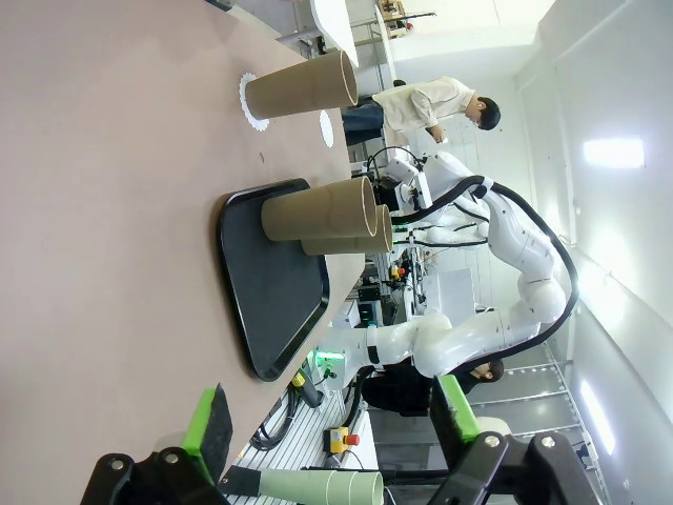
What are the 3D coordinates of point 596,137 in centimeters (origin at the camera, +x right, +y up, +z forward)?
(250.9, 114.3, 290.6)

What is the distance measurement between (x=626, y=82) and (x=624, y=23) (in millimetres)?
514

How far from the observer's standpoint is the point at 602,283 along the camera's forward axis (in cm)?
312.6

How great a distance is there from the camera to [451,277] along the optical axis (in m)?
2.667

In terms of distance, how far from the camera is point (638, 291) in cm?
246.0

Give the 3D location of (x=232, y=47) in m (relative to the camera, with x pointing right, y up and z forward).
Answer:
(-0.154, 0.317, 0.504)

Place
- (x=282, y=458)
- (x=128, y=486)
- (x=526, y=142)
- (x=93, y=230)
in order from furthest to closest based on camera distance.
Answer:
(x=526, y=142) → (x=282, y=458) → (x=93, y=230) → (x=128, y=486)

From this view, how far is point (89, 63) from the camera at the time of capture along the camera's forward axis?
25.8 cm

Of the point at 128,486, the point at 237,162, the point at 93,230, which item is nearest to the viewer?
the point at 128,486

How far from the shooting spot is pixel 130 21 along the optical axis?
0.985 feet

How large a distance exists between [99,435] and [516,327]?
93.1cm

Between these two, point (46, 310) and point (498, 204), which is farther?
point (498, 204)

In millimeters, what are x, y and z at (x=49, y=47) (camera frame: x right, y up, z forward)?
(-232, 170, 212)

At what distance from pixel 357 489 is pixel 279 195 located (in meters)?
0.562

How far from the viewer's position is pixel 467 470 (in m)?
0.086

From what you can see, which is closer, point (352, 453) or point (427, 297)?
point (352, 453)

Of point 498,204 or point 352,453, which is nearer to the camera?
point 498,204

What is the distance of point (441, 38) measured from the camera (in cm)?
358.3

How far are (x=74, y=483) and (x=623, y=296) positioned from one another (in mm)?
3780

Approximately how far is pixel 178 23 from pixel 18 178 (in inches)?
11.47

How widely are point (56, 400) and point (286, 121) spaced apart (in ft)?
1.958

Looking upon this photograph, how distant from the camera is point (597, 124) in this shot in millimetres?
2828

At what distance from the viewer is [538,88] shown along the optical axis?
4020 millimetres
